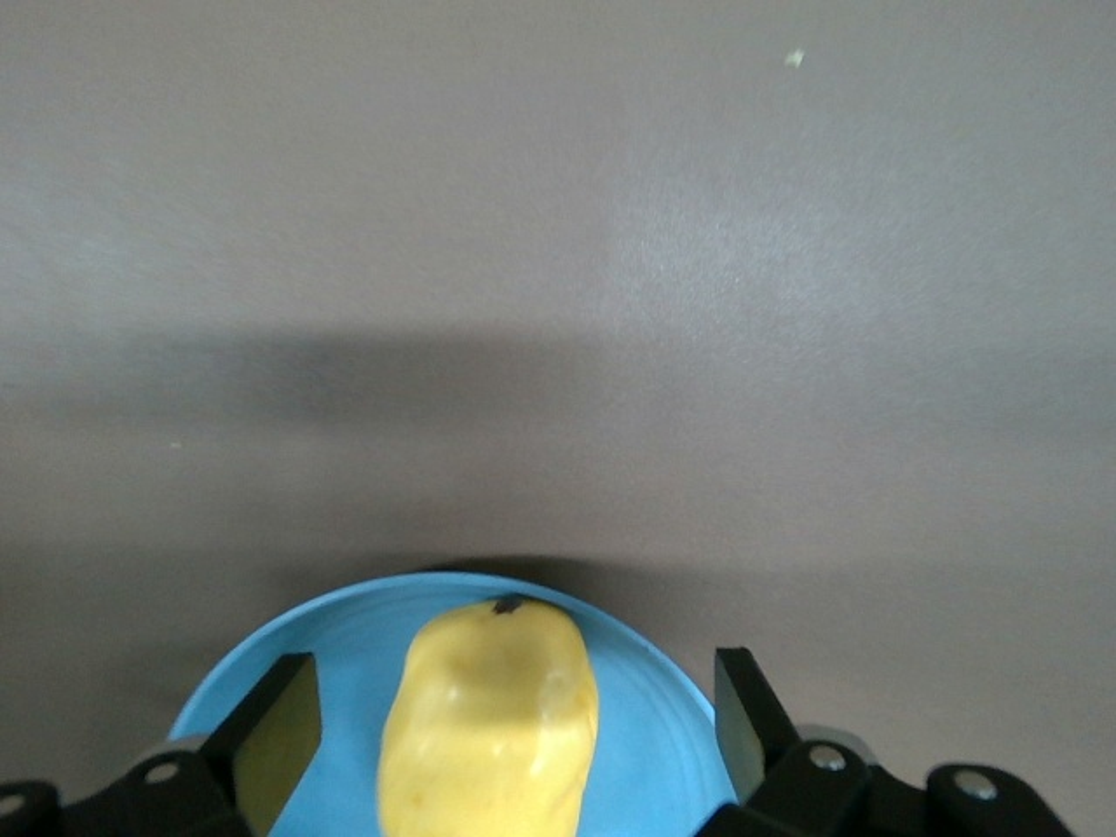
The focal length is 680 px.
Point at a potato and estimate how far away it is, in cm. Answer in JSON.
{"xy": [487, 722], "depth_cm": 17.9}
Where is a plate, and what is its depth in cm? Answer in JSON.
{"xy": [347, 663], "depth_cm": 22.2}
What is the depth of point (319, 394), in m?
0.22
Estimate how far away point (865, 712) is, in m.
0.23
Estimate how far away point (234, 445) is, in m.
0.22
